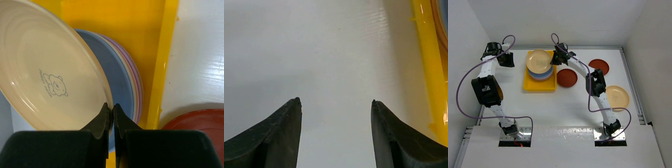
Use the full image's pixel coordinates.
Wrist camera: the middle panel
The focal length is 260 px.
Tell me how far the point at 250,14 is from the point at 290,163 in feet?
0.64

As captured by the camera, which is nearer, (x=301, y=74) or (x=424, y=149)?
(x=424, y=149)

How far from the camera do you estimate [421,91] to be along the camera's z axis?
292 mm

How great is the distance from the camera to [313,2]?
0.27 m

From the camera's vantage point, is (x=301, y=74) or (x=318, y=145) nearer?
(x=301, y=74)

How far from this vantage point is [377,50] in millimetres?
279

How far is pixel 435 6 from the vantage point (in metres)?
0.22

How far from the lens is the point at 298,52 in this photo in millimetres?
278

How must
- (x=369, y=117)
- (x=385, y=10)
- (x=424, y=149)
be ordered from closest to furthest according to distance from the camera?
(x=424, y=149)
(x=385, y=10)
(x=369, y=117)

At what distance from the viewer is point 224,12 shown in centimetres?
26.6

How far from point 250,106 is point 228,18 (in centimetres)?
9.7

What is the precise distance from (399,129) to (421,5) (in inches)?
6.01

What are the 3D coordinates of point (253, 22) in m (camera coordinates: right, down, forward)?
(-0.085, -0.064, 0.270)

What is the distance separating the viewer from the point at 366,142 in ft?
1.00

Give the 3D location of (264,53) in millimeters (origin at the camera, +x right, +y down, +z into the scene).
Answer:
(-76, -32, 277)

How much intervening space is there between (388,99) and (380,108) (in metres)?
0.17

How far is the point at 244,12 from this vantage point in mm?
267

